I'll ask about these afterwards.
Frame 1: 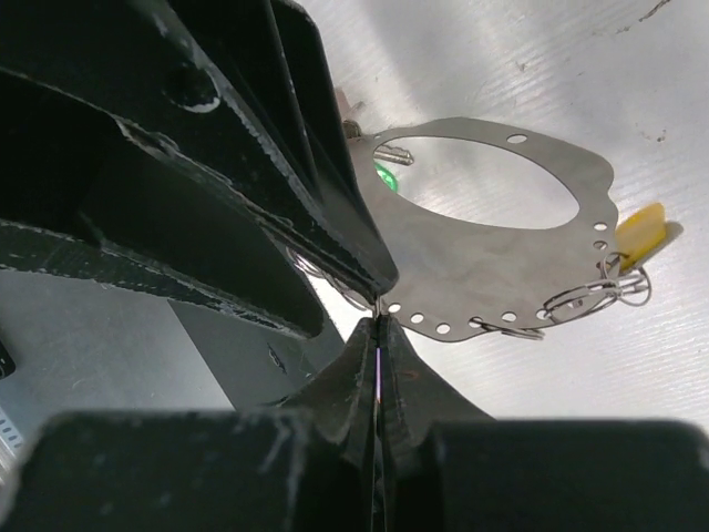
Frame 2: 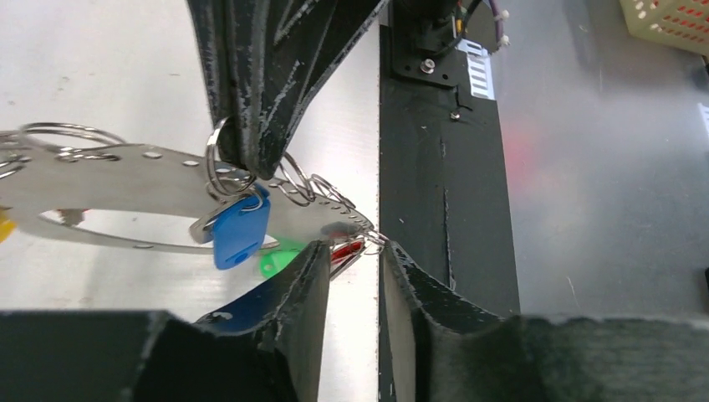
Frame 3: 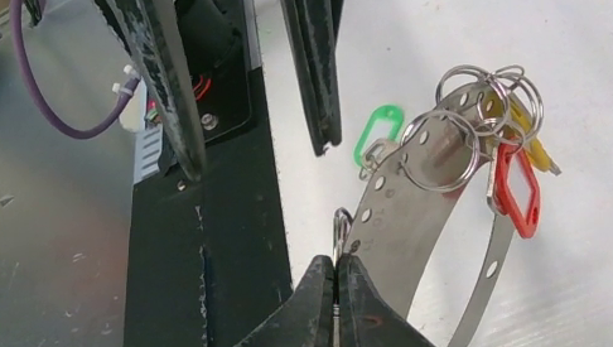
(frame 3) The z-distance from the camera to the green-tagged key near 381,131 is three hundred fifty-nine millimetres.
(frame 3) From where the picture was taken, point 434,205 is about one hundred fifty-six millimetres away.
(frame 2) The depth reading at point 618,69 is four hundred fifty-three millimetres.
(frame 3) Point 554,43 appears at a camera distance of three hundred thirty-seven millimetres.
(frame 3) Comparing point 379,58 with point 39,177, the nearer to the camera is point 379,58.
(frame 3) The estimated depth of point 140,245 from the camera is four hundred eight millimetres.
